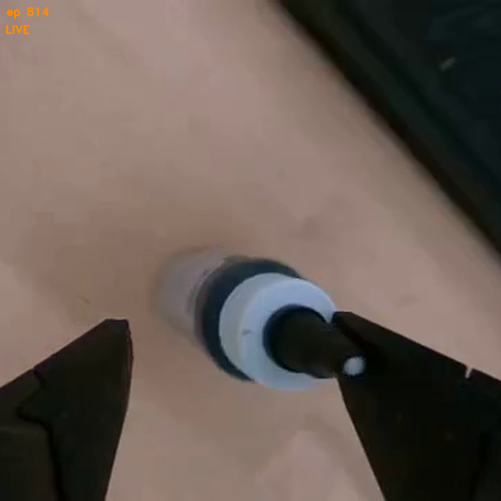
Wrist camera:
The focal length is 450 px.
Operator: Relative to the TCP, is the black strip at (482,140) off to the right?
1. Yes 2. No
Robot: 1
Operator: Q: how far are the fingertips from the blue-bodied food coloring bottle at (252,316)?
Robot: 0.3 inches.
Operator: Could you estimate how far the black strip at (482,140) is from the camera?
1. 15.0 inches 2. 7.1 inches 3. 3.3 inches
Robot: 2
